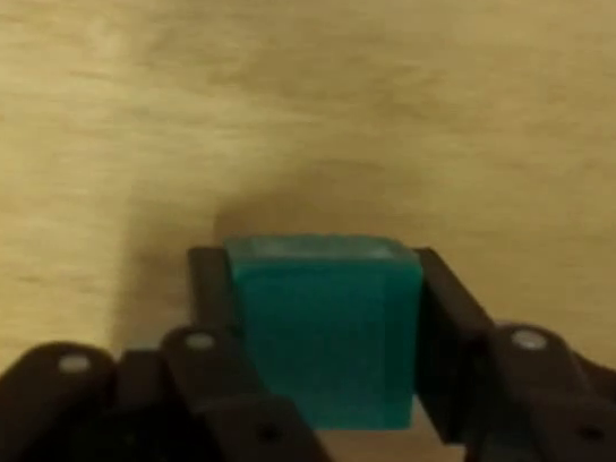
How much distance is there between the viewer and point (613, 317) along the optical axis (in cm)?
21.0

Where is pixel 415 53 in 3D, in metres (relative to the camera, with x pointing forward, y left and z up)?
(0.194, -0.023, 0.040)

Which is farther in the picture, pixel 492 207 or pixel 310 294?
pixel 492 207

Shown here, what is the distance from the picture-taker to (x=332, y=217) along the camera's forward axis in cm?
20.1

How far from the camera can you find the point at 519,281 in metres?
0.207

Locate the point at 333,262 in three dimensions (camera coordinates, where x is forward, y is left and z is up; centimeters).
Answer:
(15.5, -0.4, -0.6)

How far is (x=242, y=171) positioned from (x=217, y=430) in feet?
0.358

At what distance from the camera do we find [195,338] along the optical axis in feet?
0.410

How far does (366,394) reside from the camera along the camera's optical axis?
160 millimetres

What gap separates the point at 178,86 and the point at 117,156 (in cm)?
2.2

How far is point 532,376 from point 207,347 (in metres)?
0.046

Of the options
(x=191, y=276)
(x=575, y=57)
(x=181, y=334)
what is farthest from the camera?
(x=575, y=57)

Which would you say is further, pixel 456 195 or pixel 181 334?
pixel 456 195

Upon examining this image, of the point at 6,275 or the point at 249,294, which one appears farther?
the point at 6,275

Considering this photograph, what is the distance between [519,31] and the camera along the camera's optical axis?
0.194 meters

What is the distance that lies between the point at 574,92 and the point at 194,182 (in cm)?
8.8

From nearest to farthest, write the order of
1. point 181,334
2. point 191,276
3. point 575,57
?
point 181,334, point 191,276, point 575,57

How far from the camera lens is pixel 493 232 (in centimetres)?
20.4

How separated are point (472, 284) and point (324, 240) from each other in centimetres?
5.1

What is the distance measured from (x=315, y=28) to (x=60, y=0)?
0.194ft

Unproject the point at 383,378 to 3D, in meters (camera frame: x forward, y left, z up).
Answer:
(0.160, -0.014, -0.028)

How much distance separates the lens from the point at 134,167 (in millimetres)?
196

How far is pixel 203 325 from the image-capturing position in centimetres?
13.0
